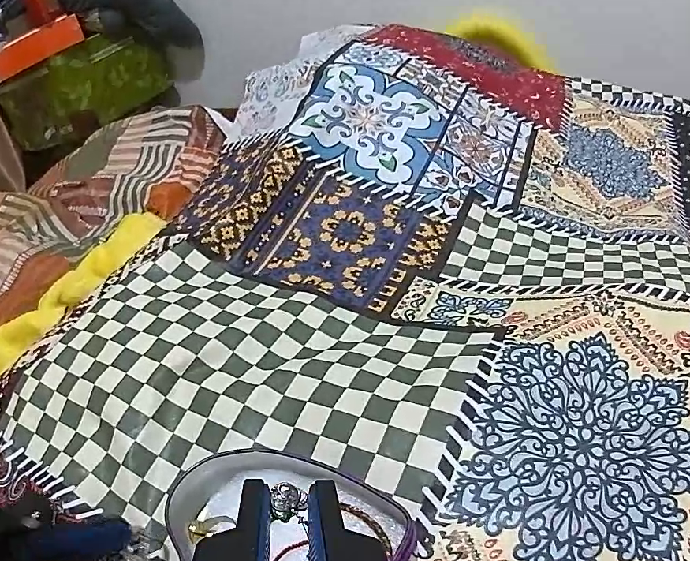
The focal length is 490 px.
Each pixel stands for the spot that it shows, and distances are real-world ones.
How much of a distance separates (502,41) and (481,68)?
715 millimetres

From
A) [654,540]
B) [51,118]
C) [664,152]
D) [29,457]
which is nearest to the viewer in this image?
[654,540]

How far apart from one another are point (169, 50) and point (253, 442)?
1629 mm

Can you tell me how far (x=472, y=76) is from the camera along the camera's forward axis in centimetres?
50.8

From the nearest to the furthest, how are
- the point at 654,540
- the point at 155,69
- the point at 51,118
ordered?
1. the point at 654,540
2. the point at 51,118
3. the point at 155,69

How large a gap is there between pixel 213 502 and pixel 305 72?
417 millimetres

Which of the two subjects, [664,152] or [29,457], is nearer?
[29,457]

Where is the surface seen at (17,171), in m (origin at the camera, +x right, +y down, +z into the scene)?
(-1.135, -0.450, 1.436)

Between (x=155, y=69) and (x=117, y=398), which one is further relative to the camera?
(x=155, y=69)

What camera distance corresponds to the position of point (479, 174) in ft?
1.386

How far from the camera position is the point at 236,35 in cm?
137.2

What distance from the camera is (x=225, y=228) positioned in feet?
1.142

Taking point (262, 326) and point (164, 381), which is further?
point (262, 326)

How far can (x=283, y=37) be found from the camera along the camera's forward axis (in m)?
1.332

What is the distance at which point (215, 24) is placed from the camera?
1.361 meters

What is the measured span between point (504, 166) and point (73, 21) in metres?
1.263

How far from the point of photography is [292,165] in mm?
385

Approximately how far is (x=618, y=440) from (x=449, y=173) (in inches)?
10.63

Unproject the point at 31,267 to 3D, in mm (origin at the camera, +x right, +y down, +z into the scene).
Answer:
(-469, -40, 633)

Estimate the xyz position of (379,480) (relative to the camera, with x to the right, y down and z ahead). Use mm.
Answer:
(17, 87, 201)

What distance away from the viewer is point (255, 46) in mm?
1382

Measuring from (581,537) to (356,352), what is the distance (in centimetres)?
15.4

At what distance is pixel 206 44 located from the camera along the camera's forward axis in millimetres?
1432
